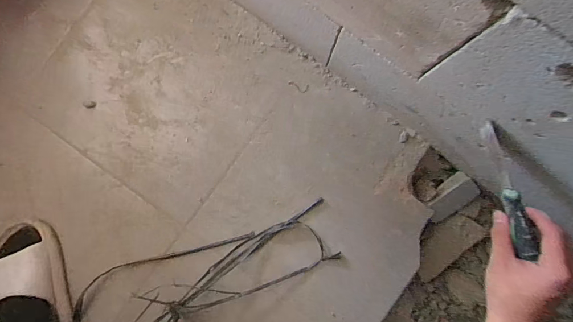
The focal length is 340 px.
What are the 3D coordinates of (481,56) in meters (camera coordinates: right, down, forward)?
(0.195, -0.105, 0.341)

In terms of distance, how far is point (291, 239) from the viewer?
0.640m

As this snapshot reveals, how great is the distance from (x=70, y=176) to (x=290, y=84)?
451 mm

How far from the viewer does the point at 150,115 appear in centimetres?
64.9

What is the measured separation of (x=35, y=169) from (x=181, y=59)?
13.61 inches

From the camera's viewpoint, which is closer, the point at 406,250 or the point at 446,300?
the point at 406,250

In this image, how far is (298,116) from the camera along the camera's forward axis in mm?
648

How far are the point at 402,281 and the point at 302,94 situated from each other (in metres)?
0.407

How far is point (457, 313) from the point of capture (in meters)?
0.783

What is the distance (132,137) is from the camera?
0.645m

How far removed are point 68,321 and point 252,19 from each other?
25.62 inches

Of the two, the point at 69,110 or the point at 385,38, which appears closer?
the point at 385,38

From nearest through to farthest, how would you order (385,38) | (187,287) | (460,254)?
(385,38)
(187,287)
(460,254)

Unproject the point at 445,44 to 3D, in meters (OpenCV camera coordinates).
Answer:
(0.168, -0.124, 0.361)

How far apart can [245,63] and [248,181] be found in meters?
0.227

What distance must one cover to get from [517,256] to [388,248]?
0.868 feet

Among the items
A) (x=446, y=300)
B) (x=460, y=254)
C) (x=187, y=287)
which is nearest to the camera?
(x=187, y=287)

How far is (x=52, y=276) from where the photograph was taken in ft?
1.992

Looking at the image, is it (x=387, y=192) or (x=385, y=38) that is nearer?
(x=385, y=38)

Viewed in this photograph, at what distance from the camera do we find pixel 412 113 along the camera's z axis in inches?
23.09

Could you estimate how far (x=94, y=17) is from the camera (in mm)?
654

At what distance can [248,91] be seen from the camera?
25.66 inches

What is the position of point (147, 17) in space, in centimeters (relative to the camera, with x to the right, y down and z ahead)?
(-26.8, -27.6, 65.8)
